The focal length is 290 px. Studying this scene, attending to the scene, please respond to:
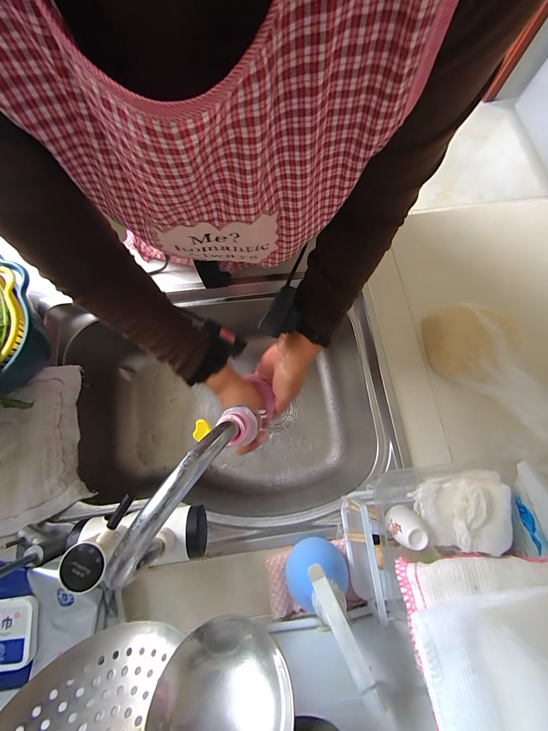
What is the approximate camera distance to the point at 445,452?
1.442ft

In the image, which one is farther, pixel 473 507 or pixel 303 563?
pixel 303 563

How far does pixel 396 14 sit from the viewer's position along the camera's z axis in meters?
0.14

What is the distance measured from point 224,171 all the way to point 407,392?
1.323 feet

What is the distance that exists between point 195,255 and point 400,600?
1.388ft

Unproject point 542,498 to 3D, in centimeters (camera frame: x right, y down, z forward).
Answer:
(22.7, 11.3, 24.5)

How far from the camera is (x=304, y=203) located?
0.24 meters

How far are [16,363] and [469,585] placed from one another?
0.50 meters

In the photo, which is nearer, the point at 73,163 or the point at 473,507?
the point at 73,163

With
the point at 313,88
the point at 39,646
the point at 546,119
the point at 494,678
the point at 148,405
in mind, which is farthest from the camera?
the point at 546,119

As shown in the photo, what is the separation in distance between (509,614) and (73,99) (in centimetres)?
33.8

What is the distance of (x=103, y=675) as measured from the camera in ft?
0.77

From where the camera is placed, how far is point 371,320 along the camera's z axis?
1.590ft

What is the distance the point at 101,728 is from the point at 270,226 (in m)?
0.41

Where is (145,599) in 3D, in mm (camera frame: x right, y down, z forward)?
(-168, 307, 380)

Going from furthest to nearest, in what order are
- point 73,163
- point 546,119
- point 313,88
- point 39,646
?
1. point 546,119
2. point 39,646
3. point 73,163
4. point 313,88

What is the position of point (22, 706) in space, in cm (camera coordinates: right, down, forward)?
(-18.2, 24.7, 21.0)

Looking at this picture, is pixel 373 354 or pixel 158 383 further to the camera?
pixel 158 383

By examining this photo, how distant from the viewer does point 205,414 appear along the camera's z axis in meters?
0.63

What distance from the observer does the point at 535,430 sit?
0.38 m

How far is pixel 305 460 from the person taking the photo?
61.0 cm

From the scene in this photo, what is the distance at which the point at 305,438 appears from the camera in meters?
0.62

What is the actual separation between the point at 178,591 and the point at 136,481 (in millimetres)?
239
